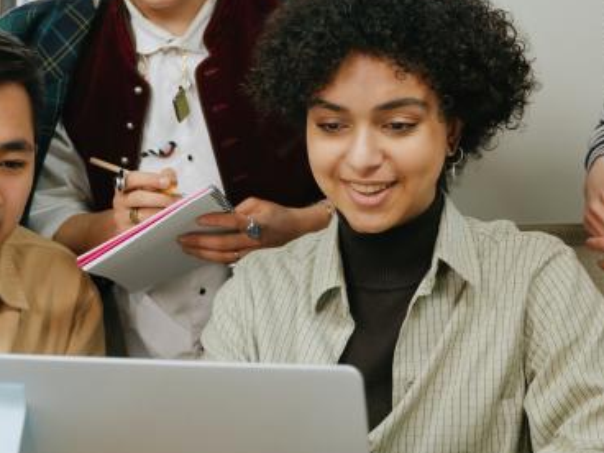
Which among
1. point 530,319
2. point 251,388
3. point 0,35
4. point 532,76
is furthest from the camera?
point 532,76

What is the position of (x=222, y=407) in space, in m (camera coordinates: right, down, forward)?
(-0.05, 0.12, 0.81)

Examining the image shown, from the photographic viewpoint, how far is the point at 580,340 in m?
1.34

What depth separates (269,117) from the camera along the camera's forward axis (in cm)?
185

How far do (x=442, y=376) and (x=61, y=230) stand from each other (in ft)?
2.41

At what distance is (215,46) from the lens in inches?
74.0

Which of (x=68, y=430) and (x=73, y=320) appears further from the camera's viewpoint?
(x=73, y=320)

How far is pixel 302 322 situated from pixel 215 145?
0.52 metres

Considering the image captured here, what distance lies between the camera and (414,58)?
4.81 feet

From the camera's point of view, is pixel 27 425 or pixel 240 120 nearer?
pixel 27 425

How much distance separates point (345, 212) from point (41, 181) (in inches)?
26.4

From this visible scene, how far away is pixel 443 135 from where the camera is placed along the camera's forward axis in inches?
59.0

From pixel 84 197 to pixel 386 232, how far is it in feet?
2.19

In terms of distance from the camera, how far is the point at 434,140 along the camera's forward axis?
1464 millimetres

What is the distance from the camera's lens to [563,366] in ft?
4.36

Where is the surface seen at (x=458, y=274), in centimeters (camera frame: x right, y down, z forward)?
(18, 6, 140)

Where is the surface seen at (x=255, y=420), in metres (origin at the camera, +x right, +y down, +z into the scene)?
(-0.03, 0.13, 0.81)

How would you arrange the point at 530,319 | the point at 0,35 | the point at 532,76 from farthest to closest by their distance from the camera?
1. the point at 532,76
2. the point at 0,35
3. the point at 530,319

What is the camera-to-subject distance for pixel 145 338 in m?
1.87

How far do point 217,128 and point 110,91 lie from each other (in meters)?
0.18

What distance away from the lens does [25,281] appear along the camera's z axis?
1.68m

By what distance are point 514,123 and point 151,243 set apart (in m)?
0.57

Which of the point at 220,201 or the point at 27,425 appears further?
the point at 220,201
